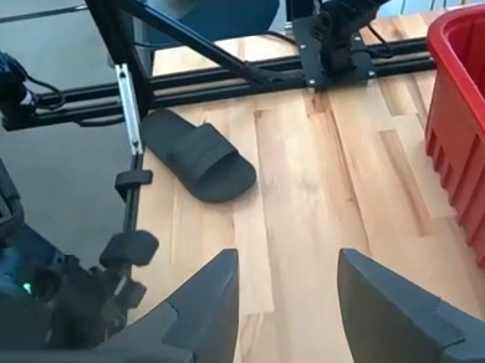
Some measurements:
> Depth reading at the strap at column 204, row 147?
(A) 302.6 centimetres (B) 179.2 centimetres (C) 106.1 centimetres (D) 62.8 centimetres
(D)
> Do you know how wide the strap at column 204, row 147 is?
(A) 3.2 centimetres (B) 5.4 centimetres (C) 1.9 centimetres (D) 9.2 centimetres
(D)
